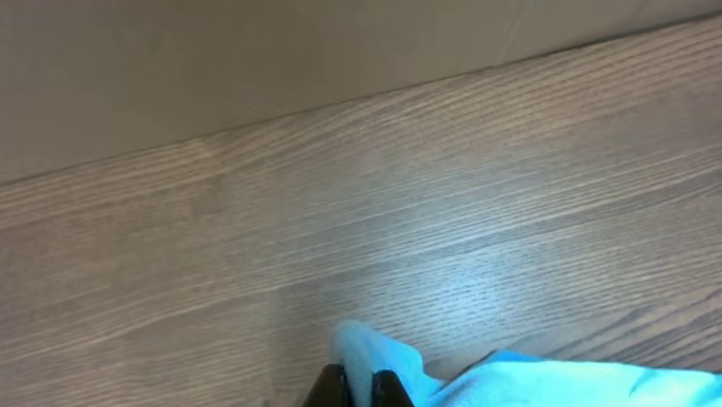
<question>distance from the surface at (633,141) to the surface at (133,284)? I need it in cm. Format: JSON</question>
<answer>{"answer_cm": 48.0}</answer>
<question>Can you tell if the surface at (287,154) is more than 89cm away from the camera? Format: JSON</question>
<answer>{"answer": false}</answer>
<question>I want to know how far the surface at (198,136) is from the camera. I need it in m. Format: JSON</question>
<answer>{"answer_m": 0.456}</answer>
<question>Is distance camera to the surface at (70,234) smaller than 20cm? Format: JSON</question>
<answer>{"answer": false}</answer>
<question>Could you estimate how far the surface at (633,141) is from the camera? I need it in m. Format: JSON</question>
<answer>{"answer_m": 0.436}</answer>
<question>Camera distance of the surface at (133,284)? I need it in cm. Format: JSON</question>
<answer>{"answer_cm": 41.7}</answer>
